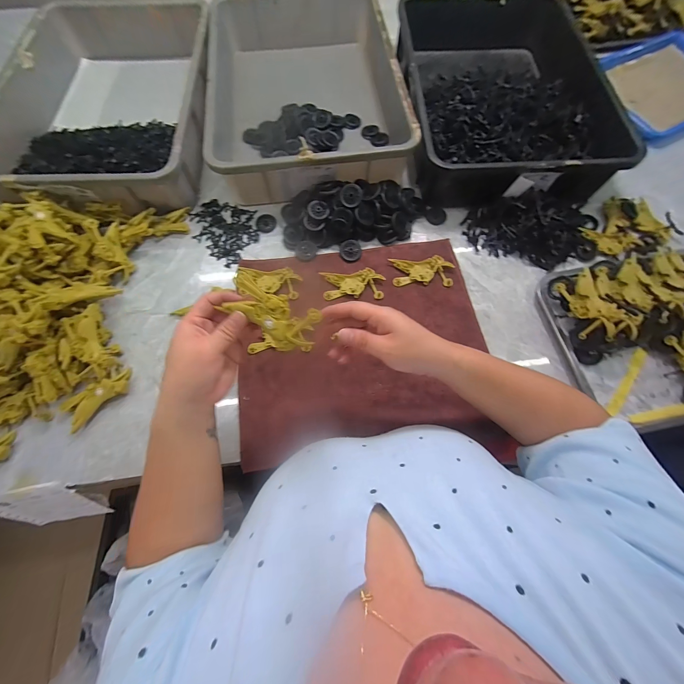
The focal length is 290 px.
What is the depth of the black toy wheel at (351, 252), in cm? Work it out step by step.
Endpoints: (350, 239), (350, 263)
Actual span ≈ 4.1 cm
Span in pixels = 263 − 239 = 24 px
Distance = focal length × actual span / span in pixels = 290 × 4.1 / 24 = 49.5 cm
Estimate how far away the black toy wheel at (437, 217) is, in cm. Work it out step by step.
Endpoints: (424, 216), (447, 216)
Actual span ≈ 4.2 cm
Span in pixels = 447 − 424 = 23 px
Distance = focal length × actual span / span in pixels = 290 × 4.2 / 23 = 53.0 cm
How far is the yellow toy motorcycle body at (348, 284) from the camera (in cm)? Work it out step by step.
Endpoints: (324, 279), (385, 278)
Actual span ≈ 10.3 cm
Span in pixels = √((385 − 324)² + (279 − 278)²) = 61 px
Distance = focal length × actual span / span in pixels = 290 × 10.3 / 61 = 49.0 cm
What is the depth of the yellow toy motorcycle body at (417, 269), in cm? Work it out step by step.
Endpoints: (392, 266), (454, 266)
Actual span ≈ 10.6 cm
Span in pixels = 454 − 392 = 62 px
Distance = focal length × actual span / span in pixels = 290 × 10.6 / 62 = 49.6 cm
